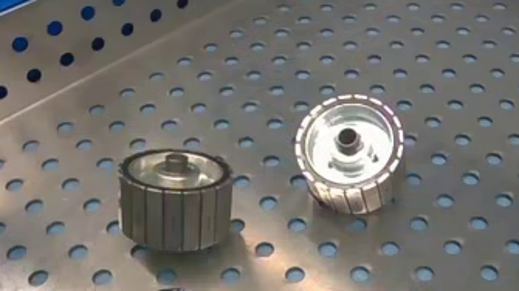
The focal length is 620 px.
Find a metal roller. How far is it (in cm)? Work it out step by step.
Position in the image: (174, 194)
Edge pixels: (120, 201), (231, 201)
Apparent size = 231 - 120 = 111 px
True size ≈ 3.9 cm
Distance from the camera = focal length × true size / apparent size = 620 × 3.9 / 111 = 21.8 cm
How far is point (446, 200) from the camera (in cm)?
26.1
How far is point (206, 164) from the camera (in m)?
0.234
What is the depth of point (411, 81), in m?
0.309
